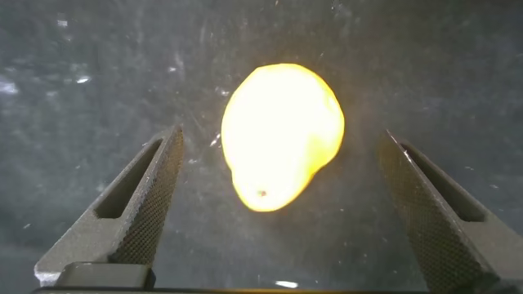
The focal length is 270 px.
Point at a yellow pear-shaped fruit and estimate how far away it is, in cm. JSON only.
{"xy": [283, 122], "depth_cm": 12.7}
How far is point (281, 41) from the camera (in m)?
0.162
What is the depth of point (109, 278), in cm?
6.2
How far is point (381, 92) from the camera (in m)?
0.168
